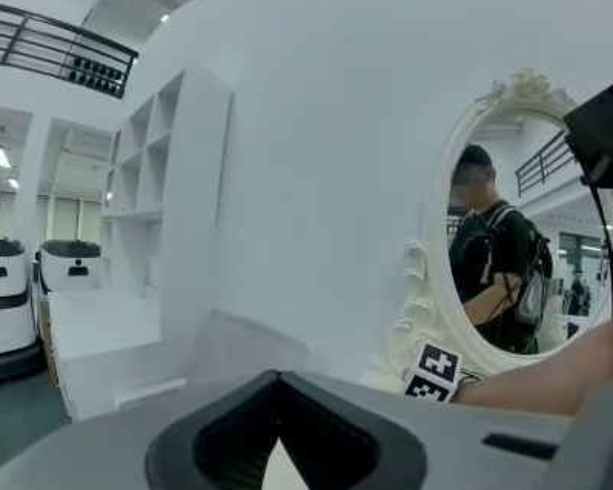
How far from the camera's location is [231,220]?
909mm

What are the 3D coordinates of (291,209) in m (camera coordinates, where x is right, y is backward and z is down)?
(-0.050, -0.779, -0.120)

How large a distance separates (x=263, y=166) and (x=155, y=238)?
2.744ft

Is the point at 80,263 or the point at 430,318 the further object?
the point at 80,263

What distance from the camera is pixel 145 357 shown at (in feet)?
2.16

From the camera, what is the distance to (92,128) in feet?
5.67

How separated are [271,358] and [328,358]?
0.580 ft

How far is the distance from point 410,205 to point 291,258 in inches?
15.57

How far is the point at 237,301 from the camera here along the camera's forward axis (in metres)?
0.85

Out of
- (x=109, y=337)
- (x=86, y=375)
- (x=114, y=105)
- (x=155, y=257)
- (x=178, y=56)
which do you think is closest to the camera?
(x=86, y=375)

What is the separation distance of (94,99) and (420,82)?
3007mm

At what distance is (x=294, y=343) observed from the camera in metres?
0.66

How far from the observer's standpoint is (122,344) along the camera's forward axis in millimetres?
612

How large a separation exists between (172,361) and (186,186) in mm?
699

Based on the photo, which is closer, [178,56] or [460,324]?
[460,324]

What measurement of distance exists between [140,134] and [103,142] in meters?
1.88

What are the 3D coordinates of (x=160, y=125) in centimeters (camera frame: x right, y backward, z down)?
(-67.5, -91.5, -59.1)

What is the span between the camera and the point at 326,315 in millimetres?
688

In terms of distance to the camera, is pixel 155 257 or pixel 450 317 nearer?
pixel 450 317

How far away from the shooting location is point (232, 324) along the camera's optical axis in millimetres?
780

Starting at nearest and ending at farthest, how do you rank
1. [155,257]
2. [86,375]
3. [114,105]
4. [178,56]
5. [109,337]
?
1. [86,375]
2. [109,337]
3. [155,257]
4. [178,56]
5. [114,105]

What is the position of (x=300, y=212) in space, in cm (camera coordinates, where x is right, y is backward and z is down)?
(-1.9, -76.3, -10.7)

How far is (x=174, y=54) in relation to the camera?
141.2 centimetres
